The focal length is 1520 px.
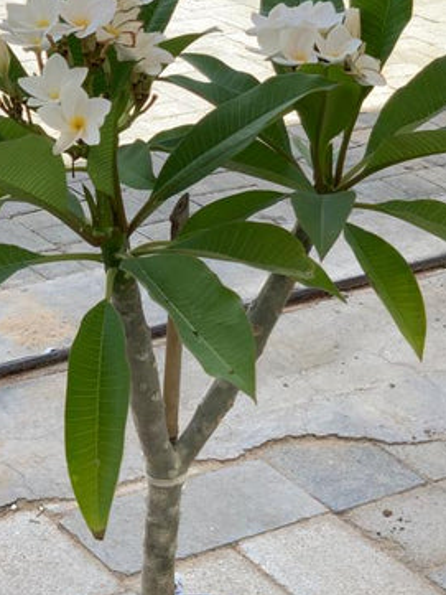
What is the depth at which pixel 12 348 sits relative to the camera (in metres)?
4.56

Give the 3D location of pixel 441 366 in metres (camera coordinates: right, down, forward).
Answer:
(0.67, 0.21, 4.66)

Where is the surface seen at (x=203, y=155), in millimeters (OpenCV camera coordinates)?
(-27, -190, 2060)

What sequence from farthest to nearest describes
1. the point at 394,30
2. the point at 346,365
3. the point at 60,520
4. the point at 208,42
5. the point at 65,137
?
the point at 208,42, the point at 346,365, the point at 60,520, the point at 394,30, the point at 65,137

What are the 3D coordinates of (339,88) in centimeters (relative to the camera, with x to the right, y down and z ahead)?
(16, -29, 210)

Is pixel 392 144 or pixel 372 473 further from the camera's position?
pixel 372 473

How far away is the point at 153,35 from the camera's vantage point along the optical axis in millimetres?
2029

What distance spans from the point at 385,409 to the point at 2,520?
1.21m

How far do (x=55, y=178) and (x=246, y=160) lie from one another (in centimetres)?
44

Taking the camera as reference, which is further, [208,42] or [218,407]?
[208,42]

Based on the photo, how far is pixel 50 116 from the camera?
1.89 m

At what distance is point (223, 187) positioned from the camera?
6.09 meters

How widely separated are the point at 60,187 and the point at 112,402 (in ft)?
0.93

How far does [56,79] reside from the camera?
74.4 inches

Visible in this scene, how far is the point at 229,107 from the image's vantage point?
205 cm

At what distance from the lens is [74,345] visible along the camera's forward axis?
2.00 metres

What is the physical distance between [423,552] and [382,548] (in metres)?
0.10

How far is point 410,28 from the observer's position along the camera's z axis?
8.26m

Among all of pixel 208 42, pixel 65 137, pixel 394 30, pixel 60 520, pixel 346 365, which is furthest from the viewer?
pixel 208 42

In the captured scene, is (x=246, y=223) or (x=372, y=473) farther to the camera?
(x=372, y=473)

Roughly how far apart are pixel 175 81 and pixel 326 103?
248mm

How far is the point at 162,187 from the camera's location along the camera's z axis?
2.09 meters

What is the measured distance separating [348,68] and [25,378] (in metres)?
2.55
